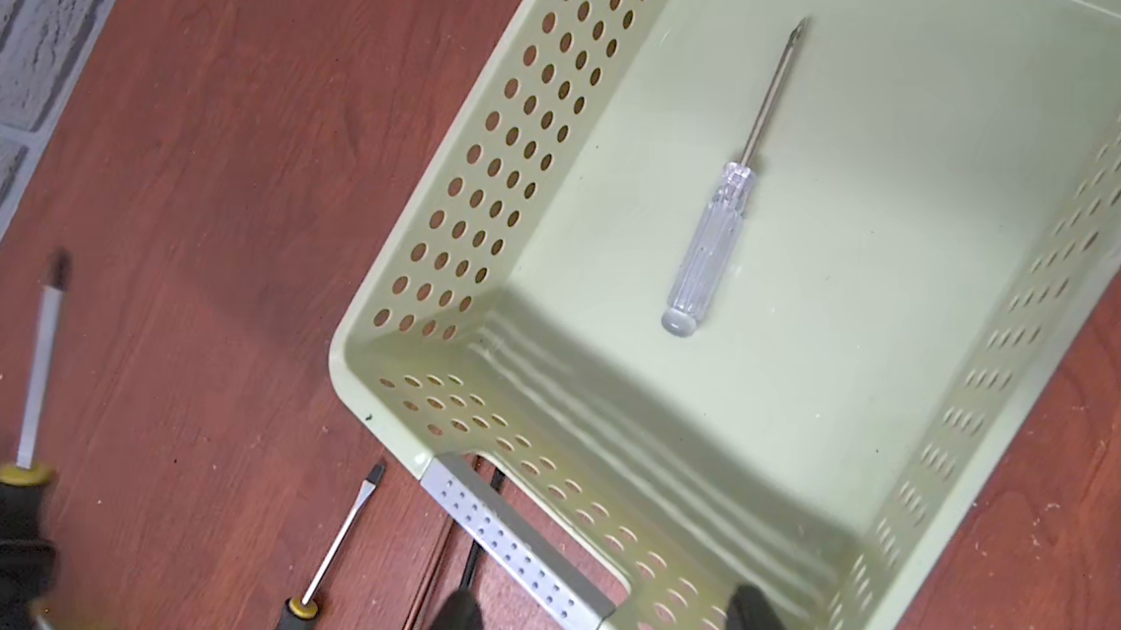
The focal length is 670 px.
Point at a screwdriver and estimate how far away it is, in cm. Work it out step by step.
Pixel: (709, 250)
Edges: (675, 335), (805, 17)
Span in pixels = √((805 - 675)² + (335 - 17)²) = 344 px
Actual span ≈ 14.7 cm
Distance = focal length × actual span / span in pixels = 670 × 14.7 / 344 = 28.6 cm
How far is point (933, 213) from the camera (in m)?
0.273
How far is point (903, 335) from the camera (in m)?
0.269
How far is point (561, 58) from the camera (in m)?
0.292
